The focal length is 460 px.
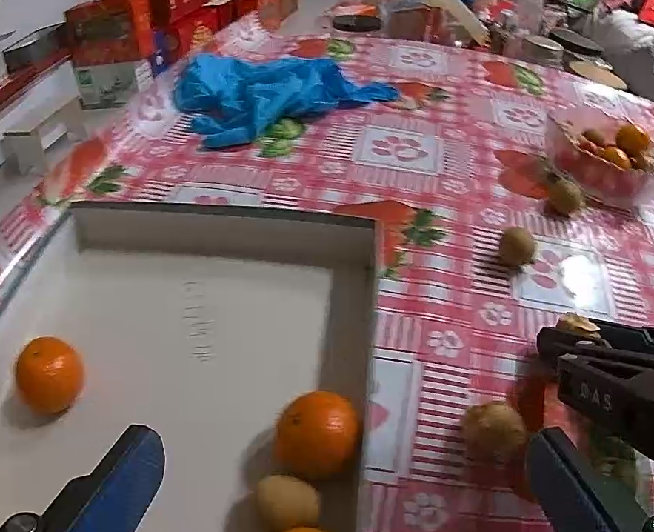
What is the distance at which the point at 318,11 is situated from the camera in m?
2.68

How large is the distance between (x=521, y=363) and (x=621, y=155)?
0.761 ft

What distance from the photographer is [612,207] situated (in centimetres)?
33.8

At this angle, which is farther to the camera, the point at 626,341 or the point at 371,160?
the point at 371,160

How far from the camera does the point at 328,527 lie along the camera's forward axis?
6.54 inches

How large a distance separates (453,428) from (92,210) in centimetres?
25.8

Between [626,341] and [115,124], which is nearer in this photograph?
[626,341]

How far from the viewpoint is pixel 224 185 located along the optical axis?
0.35 meters

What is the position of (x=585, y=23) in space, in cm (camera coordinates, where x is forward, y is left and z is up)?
(188.2, -133.3, 131.1)

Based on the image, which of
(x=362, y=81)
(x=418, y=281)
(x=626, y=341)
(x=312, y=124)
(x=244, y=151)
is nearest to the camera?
(x=626, y=341)

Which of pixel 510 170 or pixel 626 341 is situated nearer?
pixel 626 341

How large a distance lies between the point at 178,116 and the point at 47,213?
7.11 inches

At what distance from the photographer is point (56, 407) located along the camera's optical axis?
0.19 m

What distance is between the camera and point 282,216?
268 mm

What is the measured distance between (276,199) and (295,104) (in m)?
0.13

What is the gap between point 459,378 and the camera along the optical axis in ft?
0.74

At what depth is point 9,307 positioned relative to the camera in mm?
220

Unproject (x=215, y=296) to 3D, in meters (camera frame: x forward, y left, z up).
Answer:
(0.260, 0.065, -0.017)

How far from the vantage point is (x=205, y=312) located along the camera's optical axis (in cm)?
25.2

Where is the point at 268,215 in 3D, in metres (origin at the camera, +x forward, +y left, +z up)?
(0.269, 0.035, 0.030)

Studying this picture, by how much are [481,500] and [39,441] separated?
221 mm

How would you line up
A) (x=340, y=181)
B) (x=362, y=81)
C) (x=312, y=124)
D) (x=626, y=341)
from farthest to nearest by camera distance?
(x=362, y=81) → (x=312, y=124) → (x=340, y=181) → (x=626, y=341)

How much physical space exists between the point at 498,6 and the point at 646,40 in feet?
3.33
